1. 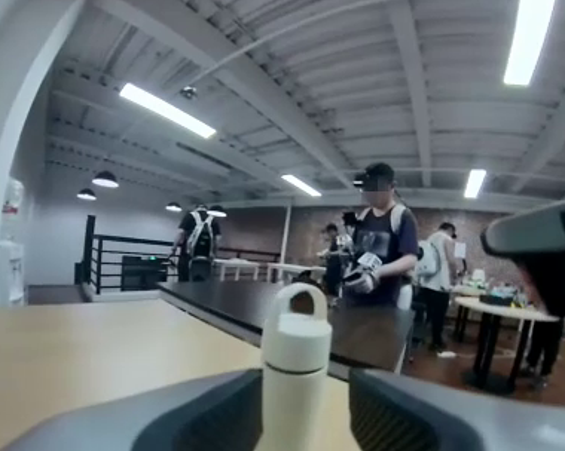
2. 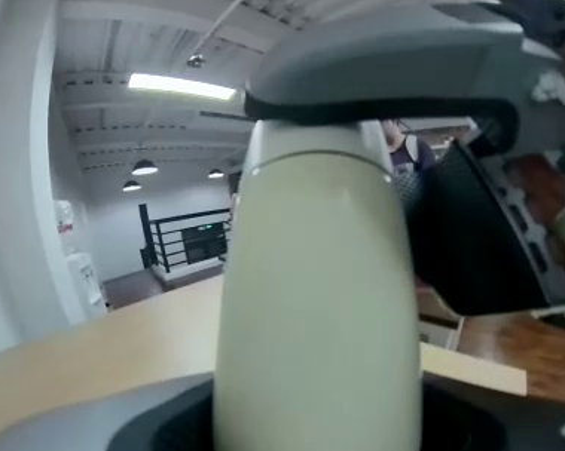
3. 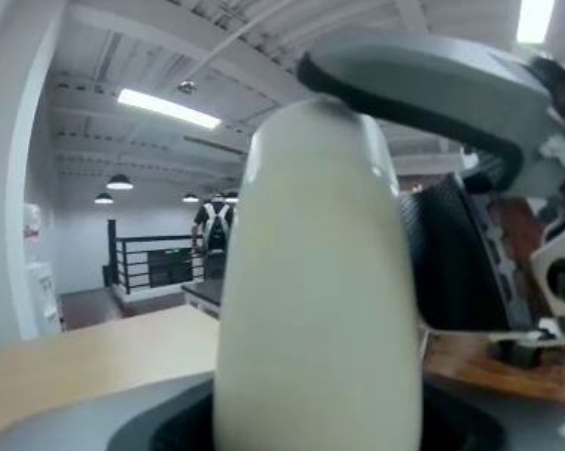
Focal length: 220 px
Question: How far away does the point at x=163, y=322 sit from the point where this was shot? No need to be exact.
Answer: 0.7 m

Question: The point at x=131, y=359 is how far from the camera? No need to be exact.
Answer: 0.5 m

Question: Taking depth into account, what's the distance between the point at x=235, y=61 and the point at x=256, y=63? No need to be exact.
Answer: 0.3 m

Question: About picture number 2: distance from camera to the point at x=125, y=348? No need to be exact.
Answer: 0.4 m

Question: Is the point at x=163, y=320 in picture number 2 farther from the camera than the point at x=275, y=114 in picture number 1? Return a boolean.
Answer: False

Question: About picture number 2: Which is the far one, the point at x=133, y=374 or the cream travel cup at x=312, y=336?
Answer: The point at x=133, y=374

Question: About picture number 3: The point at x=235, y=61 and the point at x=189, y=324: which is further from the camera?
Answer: The point at x=235, y=61

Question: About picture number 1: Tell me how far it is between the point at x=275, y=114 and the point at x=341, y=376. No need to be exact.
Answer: 2.6 m

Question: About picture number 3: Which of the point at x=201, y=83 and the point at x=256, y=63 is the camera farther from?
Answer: The point at x=201, y=83

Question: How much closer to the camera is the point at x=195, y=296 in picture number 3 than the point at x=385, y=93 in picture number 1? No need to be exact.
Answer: 1.2 m

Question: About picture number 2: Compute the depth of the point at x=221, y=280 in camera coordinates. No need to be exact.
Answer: 0.9 m

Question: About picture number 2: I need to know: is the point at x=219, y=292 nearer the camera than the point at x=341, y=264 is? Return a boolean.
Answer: False

